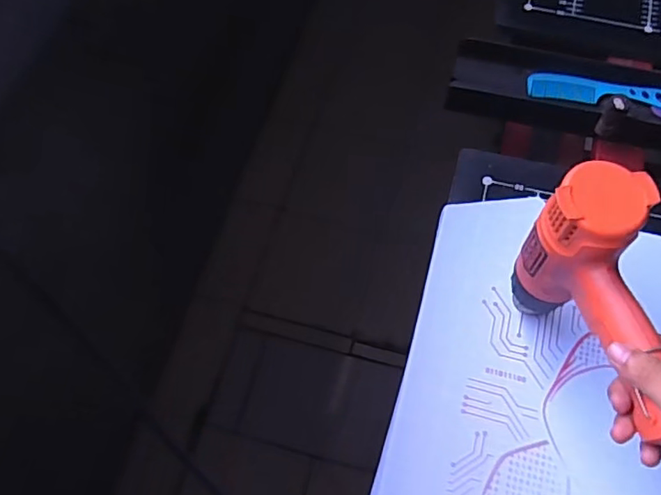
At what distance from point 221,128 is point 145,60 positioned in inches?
13.67

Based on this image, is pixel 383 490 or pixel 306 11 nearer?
pixel 383 490

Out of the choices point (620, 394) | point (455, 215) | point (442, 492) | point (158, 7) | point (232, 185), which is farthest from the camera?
point (232, 185)

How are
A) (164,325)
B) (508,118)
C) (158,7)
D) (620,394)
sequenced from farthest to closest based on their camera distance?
(164,325), (158,7), (508,118), (620,394)

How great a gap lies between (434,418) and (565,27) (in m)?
0.558

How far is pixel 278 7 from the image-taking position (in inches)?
66.77

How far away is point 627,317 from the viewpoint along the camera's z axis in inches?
14.01

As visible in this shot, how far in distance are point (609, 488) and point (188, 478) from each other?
1.181 m

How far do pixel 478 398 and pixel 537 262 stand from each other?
178 millimetres

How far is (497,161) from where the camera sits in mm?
650

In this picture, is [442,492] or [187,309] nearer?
[442,492]

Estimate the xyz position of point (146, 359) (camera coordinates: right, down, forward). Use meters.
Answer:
(-0.459, 0.280, 1.407)

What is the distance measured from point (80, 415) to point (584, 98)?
3.888 ft

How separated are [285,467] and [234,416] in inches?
7.31

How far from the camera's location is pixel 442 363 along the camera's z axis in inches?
22.08

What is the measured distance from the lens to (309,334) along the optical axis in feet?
4.915

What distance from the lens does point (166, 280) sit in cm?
142.6

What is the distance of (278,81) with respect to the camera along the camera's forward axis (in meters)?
1.808

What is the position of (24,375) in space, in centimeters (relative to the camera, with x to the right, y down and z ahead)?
(-57.5, 24.1, 107.4)

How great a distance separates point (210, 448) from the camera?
140.9 centimetres

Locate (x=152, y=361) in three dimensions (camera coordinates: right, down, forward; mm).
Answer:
(-450, 290, 1426)

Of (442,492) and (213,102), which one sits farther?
(213,102)

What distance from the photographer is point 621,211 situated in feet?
1.148
